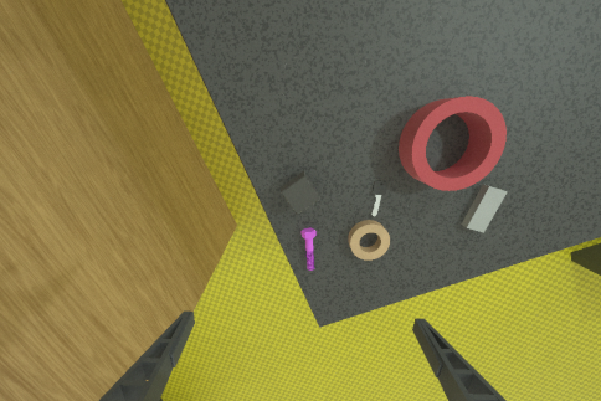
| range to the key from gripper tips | 34.0 cm |
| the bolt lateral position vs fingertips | Right by 2.1 cm |
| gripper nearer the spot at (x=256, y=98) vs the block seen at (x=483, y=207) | The spot at (x=256, y=98) |
